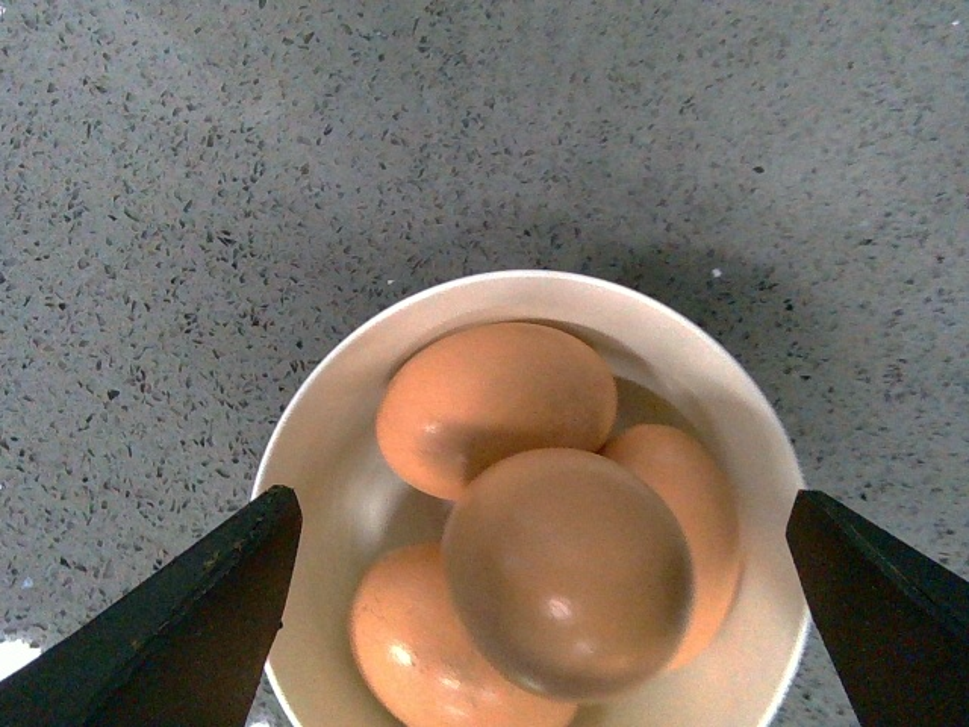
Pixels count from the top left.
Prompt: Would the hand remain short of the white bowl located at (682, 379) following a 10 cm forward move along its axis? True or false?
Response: False

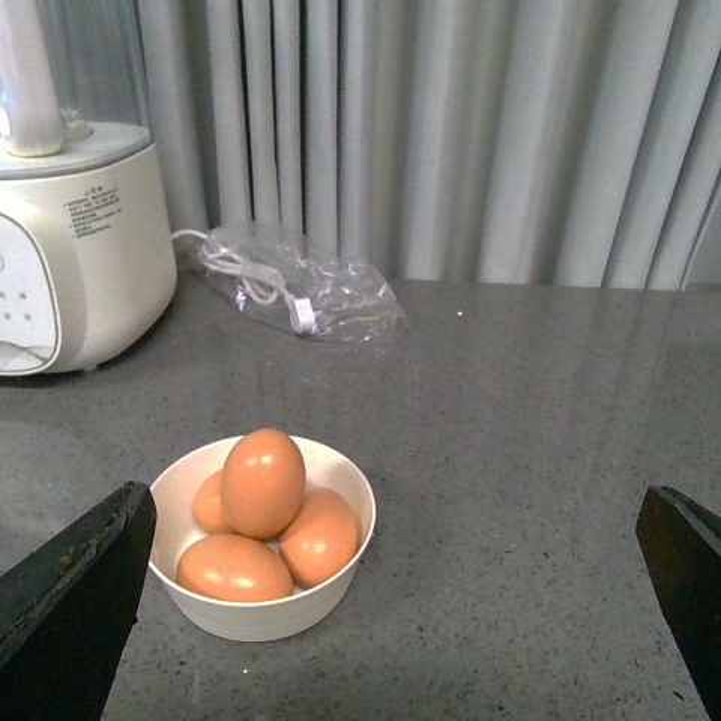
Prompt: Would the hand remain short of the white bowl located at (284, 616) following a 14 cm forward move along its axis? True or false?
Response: False

